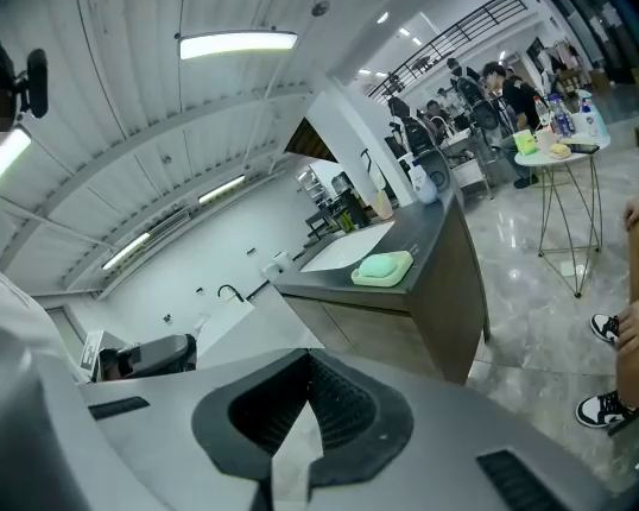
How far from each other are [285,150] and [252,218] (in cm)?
206.9

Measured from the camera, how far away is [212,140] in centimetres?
242.0

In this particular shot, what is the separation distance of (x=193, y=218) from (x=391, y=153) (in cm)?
455.5

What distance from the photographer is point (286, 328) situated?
2069 millimetres

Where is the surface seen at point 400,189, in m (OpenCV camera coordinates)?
(1.288, -1.041, 2.632)

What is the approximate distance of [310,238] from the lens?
5643 mm

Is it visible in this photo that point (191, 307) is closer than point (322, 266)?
No

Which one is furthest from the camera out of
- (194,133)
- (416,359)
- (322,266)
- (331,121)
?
(331,121)

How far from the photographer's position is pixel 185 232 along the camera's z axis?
391.4cm

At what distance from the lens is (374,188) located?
139.00 inches

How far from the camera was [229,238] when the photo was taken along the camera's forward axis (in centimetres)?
449.3

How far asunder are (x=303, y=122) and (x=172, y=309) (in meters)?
5.493

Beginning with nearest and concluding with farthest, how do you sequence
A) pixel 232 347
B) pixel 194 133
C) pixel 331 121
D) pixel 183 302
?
pixel 232 347, pixel 194 133, pixel 331 121, pixel 183 302

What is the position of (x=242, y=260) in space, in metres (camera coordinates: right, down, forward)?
(-2.095, 0.140, 4.636)

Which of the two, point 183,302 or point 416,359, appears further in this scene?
point 183,302

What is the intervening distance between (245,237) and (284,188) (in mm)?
1888

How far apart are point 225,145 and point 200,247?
8.681 ft

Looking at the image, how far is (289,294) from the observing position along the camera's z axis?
833 millimetres

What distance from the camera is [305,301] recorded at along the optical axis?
723 millimetres

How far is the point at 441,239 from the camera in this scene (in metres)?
0.371

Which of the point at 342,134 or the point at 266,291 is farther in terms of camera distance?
the point at 266,291

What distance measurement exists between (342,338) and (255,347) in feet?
3.677

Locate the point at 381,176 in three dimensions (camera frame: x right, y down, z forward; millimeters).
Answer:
(1187, -1494, 3170)
